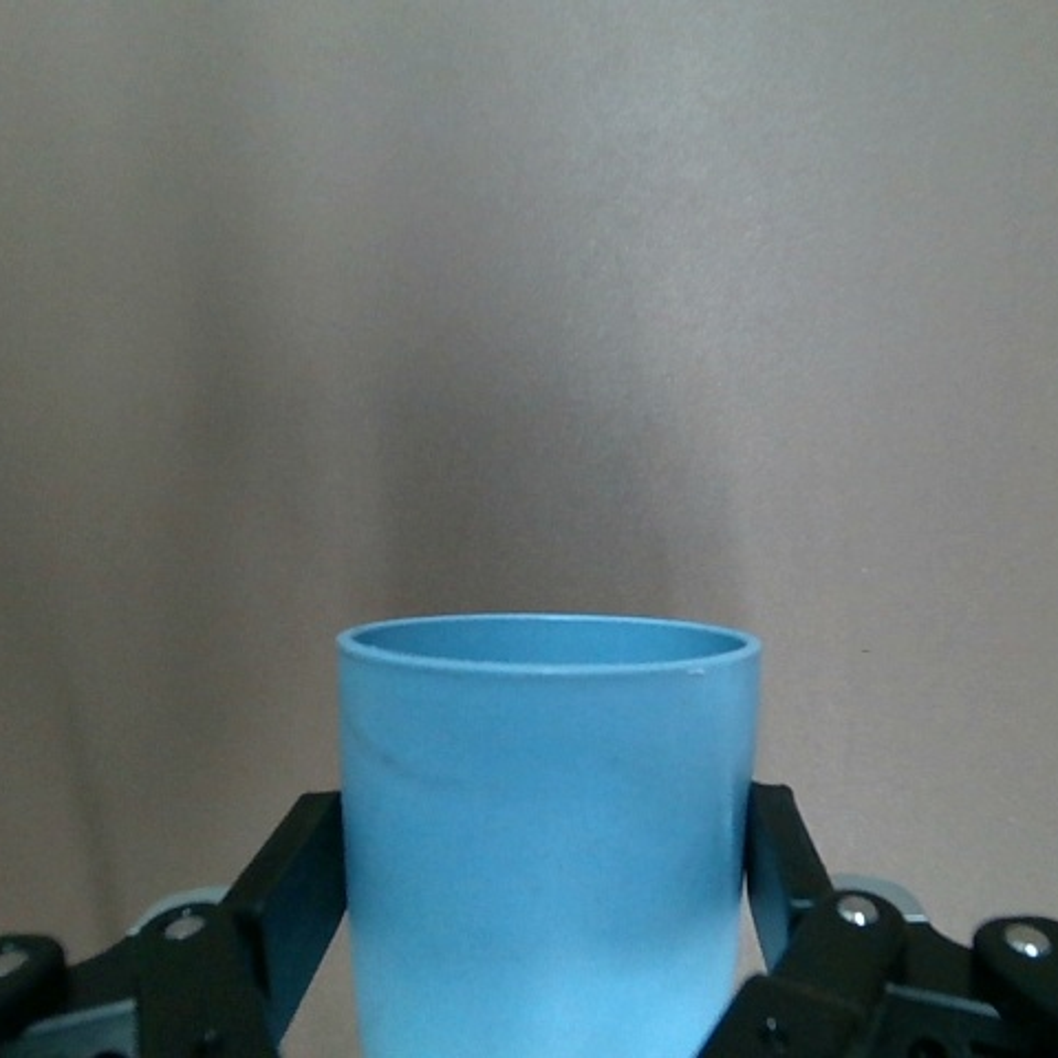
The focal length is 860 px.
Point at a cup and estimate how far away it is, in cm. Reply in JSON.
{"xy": [545, 765], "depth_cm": 12.4}
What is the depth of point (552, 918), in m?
0.125
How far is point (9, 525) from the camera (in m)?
0.239
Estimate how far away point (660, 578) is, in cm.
22.8
